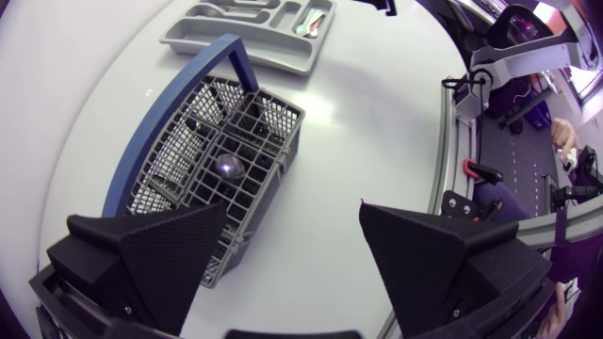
Out of the surface at <283, 7> and the surface at <335, 317>, which is closer in? Answer in JSON.

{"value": "surface at <335, 317>"}

Out of the surface at <397, 257> and the surface at <319, 174>, which is closer in? Answer in JSON.

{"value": "surface at <397, 257>"}

Out of the surface at <239, 19> and the surface at <245, 273>, which is closer in? Answer in JSON.

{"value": "surface at <245, 273>"}

Estimate how far from the lens the surface at <419, 192> is. Answer in millimeters. Answer in JSON.

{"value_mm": 324}

